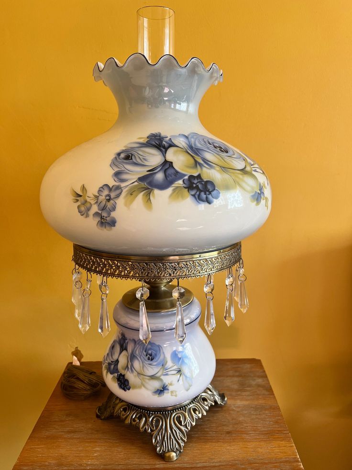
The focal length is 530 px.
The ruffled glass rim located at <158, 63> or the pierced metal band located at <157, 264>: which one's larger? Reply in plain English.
bigger is the pierced metal band
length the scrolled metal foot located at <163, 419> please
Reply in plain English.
Probably 0.218 m.
